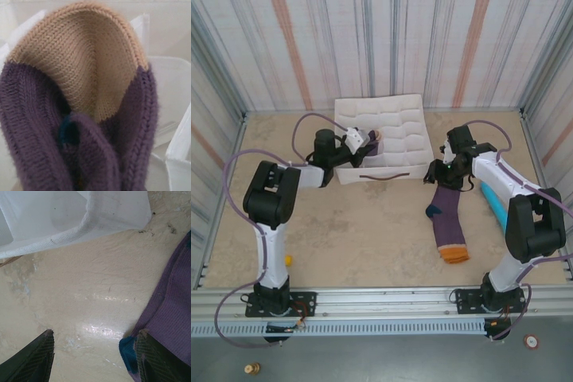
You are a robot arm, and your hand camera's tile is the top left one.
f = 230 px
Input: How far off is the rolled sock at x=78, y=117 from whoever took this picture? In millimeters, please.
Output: 77
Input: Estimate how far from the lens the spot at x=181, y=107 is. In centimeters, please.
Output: 20.3
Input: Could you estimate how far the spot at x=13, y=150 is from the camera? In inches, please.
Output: 2.4
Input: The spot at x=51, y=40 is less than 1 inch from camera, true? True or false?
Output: False.
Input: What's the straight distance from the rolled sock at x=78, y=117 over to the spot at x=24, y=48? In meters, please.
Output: 0.028
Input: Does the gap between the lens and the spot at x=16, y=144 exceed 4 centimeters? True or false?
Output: True.
